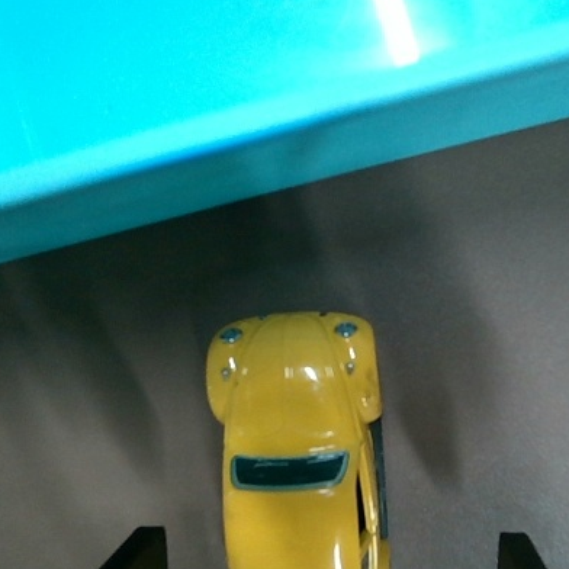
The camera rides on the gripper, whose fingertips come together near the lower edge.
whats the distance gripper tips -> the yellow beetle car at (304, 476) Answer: 37 mm.
